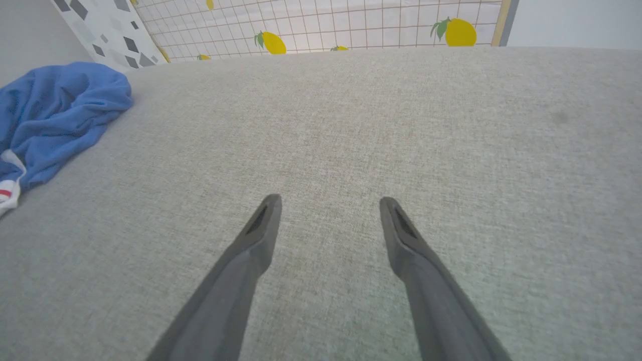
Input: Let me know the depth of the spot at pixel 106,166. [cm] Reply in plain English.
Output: The camera sees the spot at pixel 106,166 at a depth of 20.5 centimeters.
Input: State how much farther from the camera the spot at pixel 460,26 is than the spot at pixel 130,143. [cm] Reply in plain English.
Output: Along the optical axis, the spot at pixel 460,26 is offset behind the spot at pixel 130,143 by 41.2 centimeters.
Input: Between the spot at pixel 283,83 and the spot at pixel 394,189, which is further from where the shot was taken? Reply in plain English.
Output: Of the spot at pixel 394,189 and the spot at pixel 283,83, the more remote from the camera is the spot at pixel 283,83.
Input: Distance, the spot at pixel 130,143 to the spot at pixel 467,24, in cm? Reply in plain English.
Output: The real-world distance between the spot at pixel 130,143 and the spot at pixel 467,24 is approximately 77.9 centimeters.
